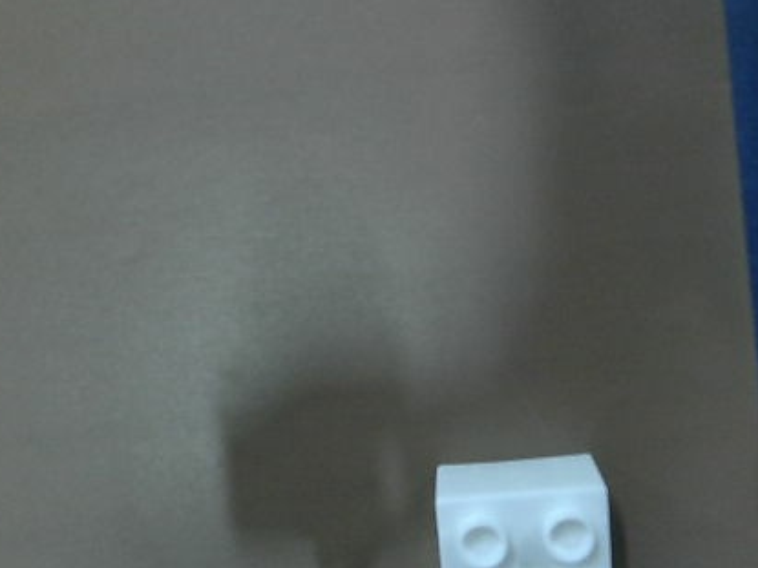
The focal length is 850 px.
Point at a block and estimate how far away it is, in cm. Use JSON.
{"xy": [525, 526], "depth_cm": 16.6}
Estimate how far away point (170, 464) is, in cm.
17.8
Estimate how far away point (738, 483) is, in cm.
18.1
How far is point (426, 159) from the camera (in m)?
0.168
